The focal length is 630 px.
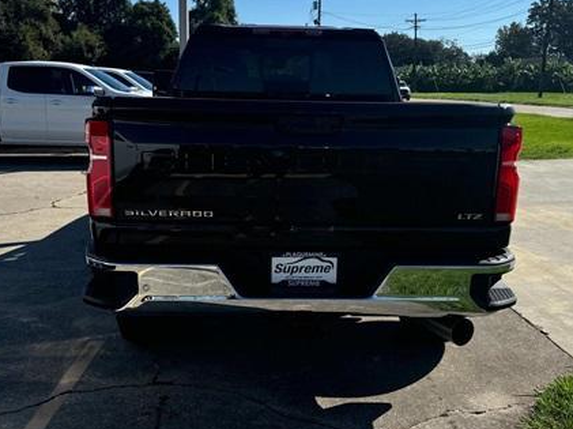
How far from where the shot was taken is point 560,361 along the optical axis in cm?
423

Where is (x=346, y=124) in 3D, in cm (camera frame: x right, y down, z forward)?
(29, -43, 303)

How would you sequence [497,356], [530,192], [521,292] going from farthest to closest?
[530,192] > [521,292] > [497,356]

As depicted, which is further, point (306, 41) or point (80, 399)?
point (306, 41)

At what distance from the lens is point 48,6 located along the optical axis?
45.3 m

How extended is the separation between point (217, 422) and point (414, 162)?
66.9 inches

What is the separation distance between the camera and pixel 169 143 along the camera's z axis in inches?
118

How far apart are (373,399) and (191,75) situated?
2711mm

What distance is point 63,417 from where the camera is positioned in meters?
3.38

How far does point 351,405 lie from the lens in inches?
141

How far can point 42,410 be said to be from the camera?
11.3 ft

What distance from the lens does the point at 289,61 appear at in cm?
489

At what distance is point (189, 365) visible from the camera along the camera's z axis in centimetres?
404

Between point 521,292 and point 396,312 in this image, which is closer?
point 396,312

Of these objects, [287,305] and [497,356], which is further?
[497,356]

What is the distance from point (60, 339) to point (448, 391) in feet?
8.55

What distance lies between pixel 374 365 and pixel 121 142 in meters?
2.19

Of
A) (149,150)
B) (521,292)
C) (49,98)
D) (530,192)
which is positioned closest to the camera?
(149,150)

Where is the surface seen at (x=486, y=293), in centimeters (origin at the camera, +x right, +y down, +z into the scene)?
(100, 39, 317)

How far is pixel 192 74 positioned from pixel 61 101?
28.6ft

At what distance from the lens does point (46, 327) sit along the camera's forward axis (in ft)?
15.1

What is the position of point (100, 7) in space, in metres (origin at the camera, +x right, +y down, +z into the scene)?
(-15.03, -16.69, 50.95)

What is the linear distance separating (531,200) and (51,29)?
1619 inches
